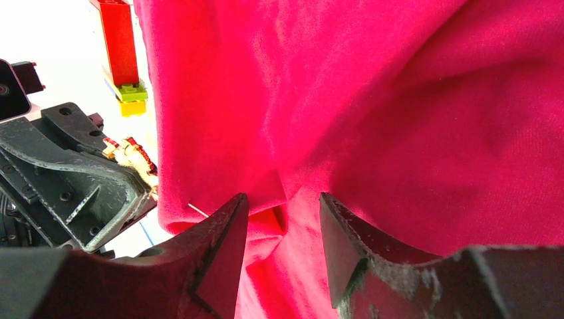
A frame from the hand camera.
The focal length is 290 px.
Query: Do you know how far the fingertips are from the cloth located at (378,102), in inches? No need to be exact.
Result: around 3 inches
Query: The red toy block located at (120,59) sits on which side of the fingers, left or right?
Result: left
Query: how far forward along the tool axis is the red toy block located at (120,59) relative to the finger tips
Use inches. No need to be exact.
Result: around 10 inches
